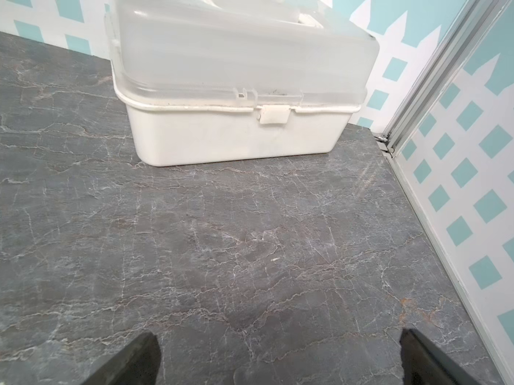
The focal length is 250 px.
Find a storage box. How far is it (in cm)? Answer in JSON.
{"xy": [239, 78], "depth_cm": 21.6}
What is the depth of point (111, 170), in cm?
23.4
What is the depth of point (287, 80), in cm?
23.9
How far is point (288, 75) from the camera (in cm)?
23.7
